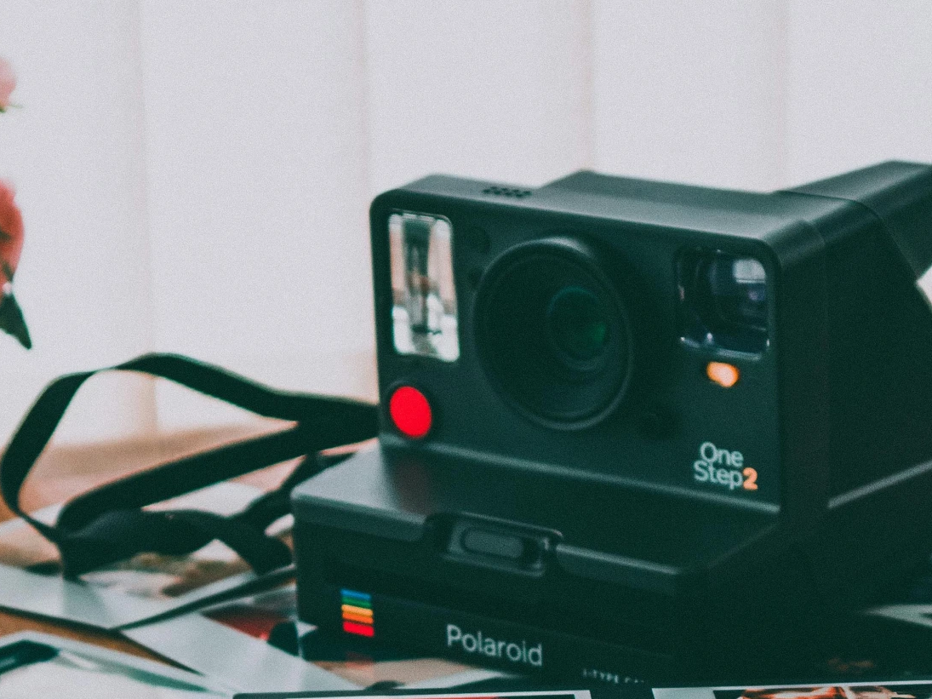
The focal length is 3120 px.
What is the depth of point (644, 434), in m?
0.626
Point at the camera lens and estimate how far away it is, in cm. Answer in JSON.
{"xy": [553, 333], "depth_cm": 64.2}
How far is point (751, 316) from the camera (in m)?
0.611
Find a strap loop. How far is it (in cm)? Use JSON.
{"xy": [133, 495], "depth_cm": 71.9}
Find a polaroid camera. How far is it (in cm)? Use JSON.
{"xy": [647, 421], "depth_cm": 62.4}
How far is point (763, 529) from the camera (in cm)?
61.4
